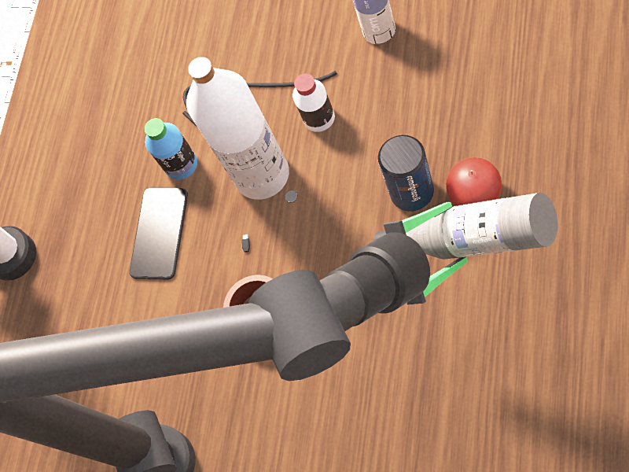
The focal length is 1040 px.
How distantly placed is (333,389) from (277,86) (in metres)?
0.507

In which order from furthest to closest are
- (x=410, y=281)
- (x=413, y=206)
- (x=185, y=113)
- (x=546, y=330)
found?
(x=185, y=113), (x=413, y=206), (x=546, y=330), (x=410, y=281)

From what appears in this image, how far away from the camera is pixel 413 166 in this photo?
142.3cm

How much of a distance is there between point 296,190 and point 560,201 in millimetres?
393

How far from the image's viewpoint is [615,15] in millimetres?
1587

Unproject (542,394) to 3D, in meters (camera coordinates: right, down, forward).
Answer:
(0.305, 0.212, 1.388)

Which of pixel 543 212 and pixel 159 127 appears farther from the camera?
pixel 159 127

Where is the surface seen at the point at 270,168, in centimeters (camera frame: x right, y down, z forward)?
(-6.4, -9.9, 153.0)

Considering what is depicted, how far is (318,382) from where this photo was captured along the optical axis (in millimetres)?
1460

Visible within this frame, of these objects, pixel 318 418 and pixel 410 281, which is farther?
pixel 318 418

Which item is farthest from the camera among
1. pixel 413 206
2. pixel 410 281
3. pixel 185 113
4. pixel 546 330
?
pixel 185 113

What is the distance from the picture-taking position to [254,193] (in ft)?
5.158

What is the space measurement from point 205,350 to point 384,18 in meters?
0.792

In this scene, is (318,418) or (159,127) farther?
(159,127)

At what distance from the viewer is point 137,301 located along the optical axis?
156.9 centimetres

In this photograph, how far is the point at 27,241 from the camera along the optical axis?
161.4 centimetres

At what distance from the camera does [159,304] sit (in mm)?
1560

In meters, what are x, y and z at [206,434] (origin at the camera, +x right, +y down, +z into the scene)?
(-0.153, 0.280, 1.465)

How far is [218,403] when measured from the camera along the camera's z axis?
147.9 centimetres

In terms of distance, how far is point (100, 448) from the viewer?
1.240 meters

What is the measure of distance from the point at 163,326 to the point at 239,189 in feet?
2.063

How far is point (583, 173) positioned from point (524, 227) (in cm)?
41.7

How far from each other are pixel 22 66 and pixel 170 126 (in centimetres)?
38.7
